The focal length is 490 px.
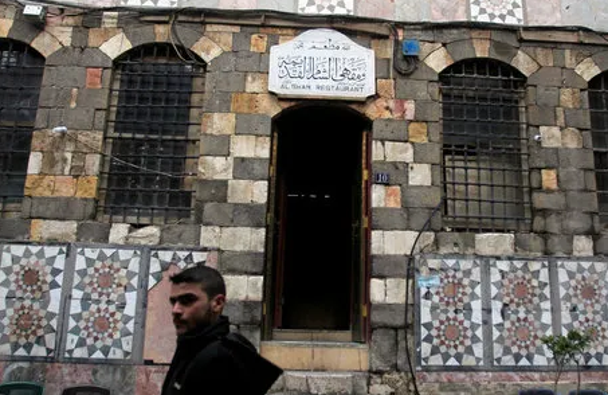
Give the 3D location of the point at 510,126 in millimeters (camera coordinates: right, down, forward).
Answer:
(2607, -881, 6345)

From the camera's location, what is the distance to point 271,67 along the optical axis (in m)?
6.05

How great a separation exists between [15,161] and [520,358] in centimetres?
629

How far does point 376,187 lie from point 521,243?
1.83 m

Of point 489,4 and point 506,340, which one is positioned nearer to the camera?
point 506,340

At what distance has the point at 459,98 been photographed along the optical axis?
20.8 feet

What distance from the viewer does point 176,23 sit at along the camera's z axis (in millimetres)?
6150

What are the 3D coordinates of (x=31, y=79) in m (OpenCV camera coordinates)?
(-3.37, -1.44, 6.09)

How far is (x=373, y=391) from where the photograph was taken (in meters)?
5.26

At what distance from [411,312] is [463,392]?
1021mm

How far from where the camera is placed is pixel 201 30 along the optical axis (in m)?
6.16

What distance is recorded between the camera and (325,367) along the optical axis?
539 centimetres

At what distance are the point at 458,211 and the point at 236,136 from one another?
9.30 ft

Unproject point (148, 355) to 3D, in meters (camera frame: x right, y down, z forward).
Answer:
(-1.69, 1.71, 5.20)

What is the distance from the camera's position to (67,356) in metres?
5.15

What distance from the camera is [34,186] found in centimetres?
561

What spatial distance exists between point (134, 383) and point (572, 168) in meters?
5.66

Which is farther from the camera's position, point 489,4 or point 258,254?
point 489,4

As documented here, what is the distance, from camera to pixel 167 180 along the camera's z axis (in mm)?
5922

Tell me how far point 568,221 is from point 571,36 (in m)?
2.37
